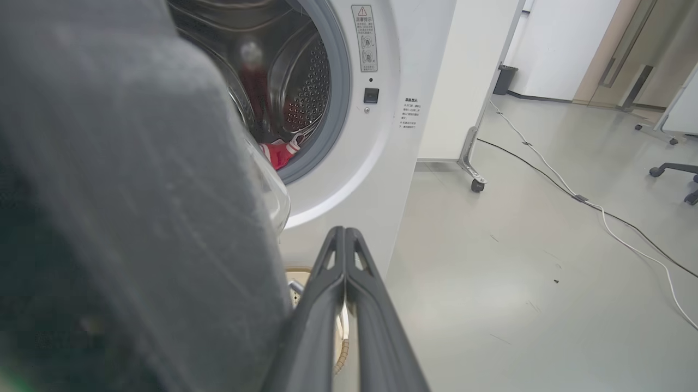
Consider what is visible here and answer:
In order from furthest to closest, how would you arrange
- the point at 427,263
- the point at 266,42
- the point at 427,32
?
the point at 427,263 → the point at 266,42 → the point at 427,32

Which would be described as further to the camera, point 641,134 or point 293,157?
point 641,134

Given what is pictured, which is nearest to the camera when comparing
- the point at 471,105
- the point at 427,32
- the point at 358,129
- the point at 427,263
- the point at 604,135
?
the point at 427,32

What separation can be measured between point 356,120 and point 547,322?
705 millimetres

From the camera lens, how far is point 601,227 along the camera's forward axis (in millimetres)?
1072

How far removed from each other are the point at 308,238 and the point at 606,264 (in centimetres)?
103.6

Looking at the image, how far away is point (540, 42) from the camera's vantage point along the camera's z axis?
8.892 ft

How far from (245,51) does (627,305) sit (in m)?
1.254

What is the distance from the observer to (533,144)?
71.73 inches

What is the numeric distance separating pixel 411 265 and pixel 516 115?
2.408 meters

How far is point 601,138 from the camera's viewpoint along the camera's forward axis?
222.2 cm

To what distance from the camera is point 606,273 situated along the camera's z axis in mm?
847

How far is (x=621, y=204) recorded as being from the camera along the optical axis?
1262 mm

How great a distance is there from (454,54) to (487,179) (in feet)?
2.046

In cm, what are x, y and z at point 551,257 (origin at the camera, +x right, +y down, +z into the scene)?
(67.9, 15.6, 88.2)

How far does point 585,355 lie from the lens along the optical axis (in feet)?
1.984

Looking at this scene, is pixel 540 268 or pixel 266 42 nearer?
pixel 266 42

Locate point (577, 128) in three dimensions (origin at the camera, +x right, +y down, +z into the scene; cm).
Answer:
(210.9, -77.8, 239.4)

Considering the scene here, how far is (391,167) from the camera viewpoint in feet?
1.502

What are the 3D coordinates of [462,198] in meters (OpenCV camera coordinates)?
(0.474, -0.052, 1.123)

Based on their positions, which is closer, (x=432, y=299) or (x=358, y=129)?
(x=358, y=129)

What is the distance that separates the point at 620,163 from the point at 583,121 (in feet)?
3.959

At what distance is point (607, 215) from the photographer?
45.65 inches
